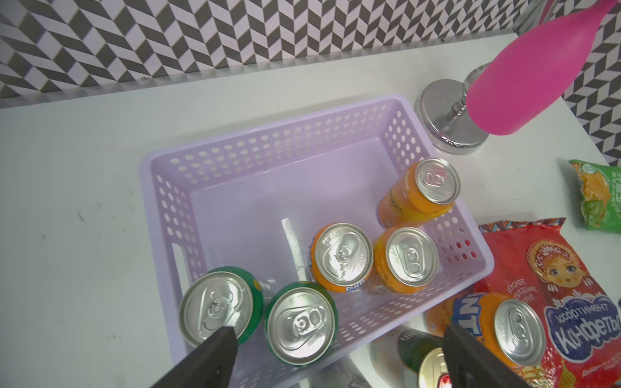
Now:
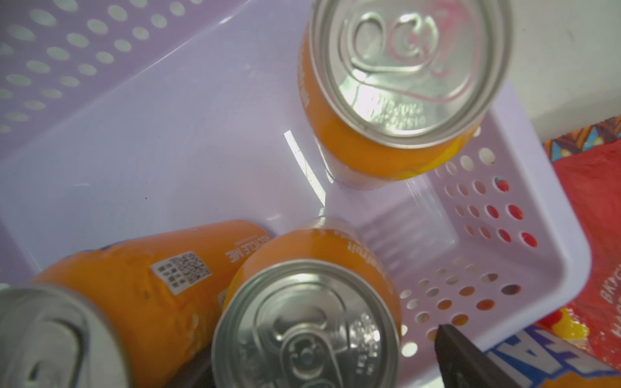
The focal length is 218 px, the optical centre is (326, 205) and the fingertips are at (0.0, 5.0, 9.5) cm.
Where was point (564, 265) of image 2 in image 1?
[485, 263]
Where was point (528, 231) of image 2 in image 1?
[472, 251]
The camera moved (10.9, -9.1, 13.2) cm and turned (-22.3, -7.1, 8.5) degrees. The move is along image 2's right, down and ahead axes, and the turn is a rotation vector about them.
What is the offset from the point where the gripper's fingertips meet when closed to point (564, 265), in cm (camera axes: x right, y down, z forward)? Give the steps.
In image 1: (485, 263)
Lens distortion: small
Without the rotation = (485, 263) rotated by (22.3, 7.1, -8.5) degrees = (531, 150)
Shift in y = 150 - 265 = -115 px
Pixels from centre = 150 - 205 = -55 px
Depth = (focal length * move down - pixels from centre * move ahead) / shift = (218 * (-9.1) - (-55) * 13.2) / (-115) = (-1983.8 - (-726)) / (-115) = -1257.8 / (-115) = 10.9 cm
Right of the camera ≈ 11.9 cm
Down from the camera ≈ 2.8 cm
From the fingertips = (right, down, depth) - fingertips = (11.9, 2.8, 10.9) - (0.0, 5.0, 9.5) = (11.9, -2.2, 1.4) cm
Between the fingers? no
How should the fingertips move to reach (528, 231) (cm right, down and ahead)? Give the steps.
In image 1: (472, 251)
Lens distortion: small, but non-square pixels can throw off triangulation
Depth ≈ 11.0 cm
Right of the camera = (x - centre x) * depth / focal length = (528 - 326) * 11.0 / 218 = 10.2 cm
Down from the camera = (y - centre y) * depth / focal length = (231 - 205) * 11.0 / 218 = 1.3 cm
From the fingertips = (right, down, depth) - fingertips = (10.2, 1.3, 11.0) - (0.0, 5.0, 9.5) = (10.2, -3.7, 1.5) cm
Between the fingers? no
